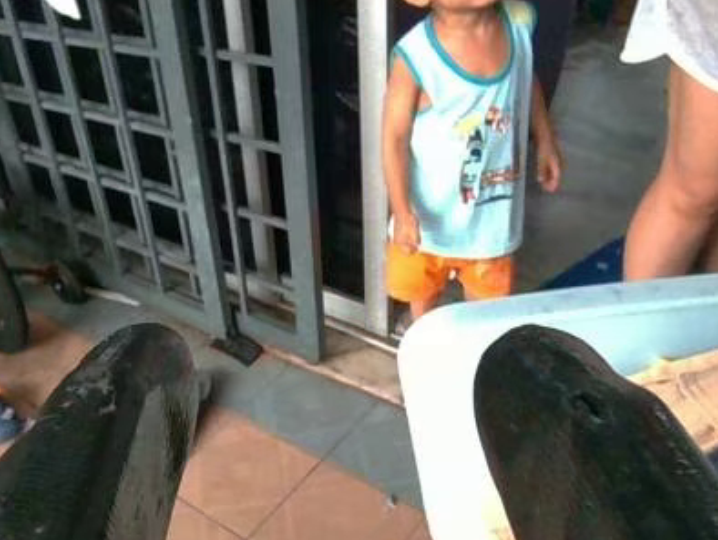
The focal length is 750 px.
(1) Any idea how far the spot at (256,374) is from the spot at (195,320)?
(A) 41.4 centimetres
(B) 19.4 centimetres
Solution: B
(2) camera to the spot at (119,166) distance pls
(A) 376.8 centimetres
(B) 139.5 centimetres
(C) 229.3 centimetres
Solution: B
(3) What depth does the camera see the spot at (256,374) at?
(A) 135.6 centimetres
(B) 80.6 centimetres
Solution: A
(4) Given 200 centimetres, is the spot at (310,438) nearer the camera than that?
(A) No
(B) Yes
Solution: B
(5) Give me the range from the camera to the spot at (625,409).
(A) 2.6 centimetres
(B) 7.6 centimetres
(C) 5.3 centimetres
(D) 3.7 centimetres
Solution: B
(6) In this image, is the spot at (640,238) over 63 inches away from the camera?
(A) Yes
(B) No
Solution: B
